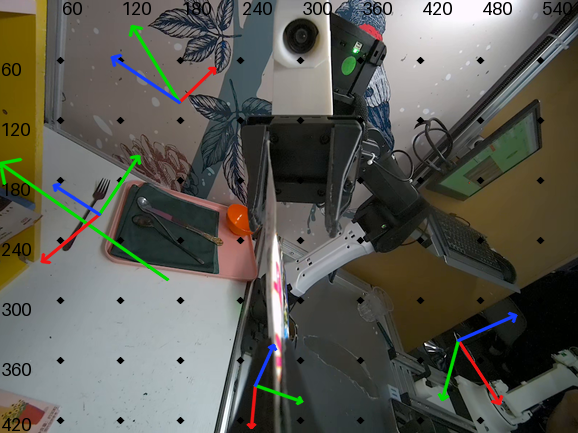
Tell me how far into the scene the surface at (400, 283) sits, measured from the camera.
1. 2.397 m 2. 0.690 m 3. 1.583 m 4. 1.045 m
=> 4. 1.045 m
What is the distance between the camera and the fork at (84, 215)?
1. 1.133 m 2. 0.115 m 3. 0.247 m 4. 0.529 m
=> 4. 0.529 m
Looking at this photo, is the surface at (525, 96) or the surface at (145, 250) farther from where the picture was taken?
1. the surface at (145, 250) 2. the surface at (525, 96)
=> 2. the surface at (525, 96)
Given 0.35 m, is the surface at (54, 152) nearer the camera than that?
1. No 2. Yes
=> 1. No
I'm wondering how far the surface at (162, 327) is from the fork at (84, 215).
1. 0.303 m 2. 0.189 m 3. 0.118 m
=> 1. 0.303 m
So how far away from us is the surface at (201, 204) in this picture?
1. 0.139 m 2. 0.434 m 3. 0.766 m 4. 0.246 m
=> 3. 0.766 m
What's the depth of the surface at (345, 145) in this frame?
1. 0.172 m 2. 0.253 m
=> 1. 0.172 m
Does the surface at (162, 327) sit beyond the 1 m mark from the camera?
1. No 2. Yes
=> 1. No
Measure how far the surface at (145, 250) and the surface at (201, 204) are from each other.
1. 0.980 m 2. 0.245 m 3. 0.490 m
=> 2. 0.245 m
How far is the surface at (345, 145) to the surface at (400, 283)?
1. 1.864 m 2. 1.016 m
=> 2. 1.016 m
